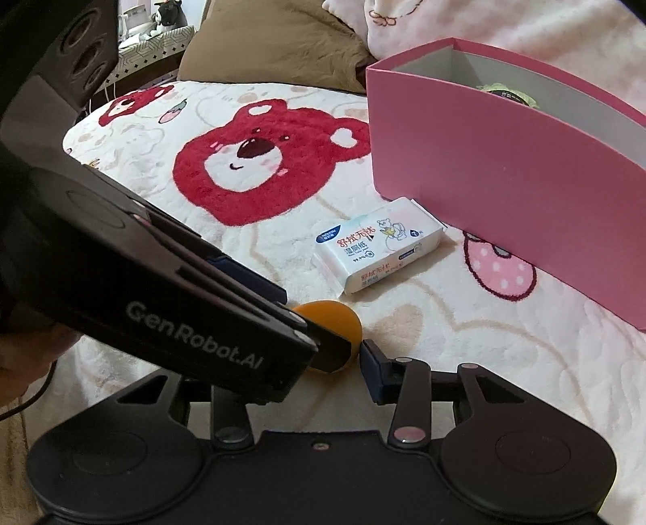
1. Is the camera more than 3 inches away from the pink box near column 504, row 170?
Yes.
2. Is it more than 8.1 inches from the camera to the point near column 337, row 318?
No.
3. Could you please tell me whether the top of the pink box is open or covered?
Open
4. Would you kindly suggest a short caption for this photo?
Gripper at work over a bear-patterned quilt
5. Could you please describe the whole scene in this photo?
Black gripper jaws and a dark device labelled GenRobot.AI are in the foreground, with a rounded orange object near the jaws. Behind them, a small white packet and a pink box rest on a white quilt decorated with a red bear face. Pillows lie at the back, and part of a hand shows at the left edge.
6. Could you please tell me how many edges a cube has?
Twelve edges
